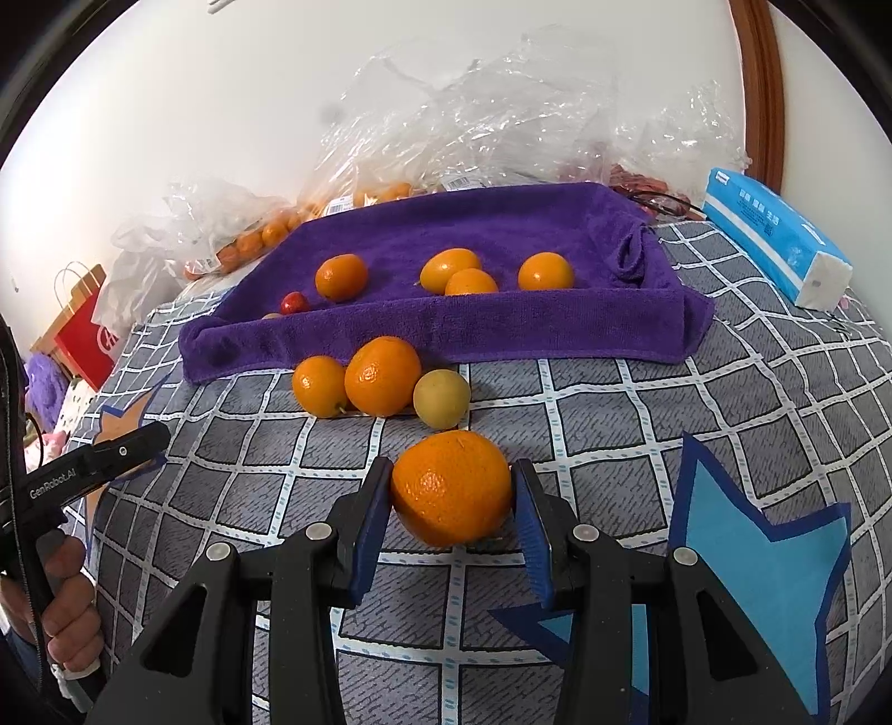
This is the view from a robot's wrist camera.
Question: Of the right or left border of the picture, which does the purple towel near [630, 305] sit away from?
(a) left
(b) right
Answer: a

Question: Stretching a string straight from the camera to each, which of the orange near [450, 484] or the small yellow fruit near [441, 396] needs less string?
(a) the small yellow fruit
(b) the orange
Answer: b

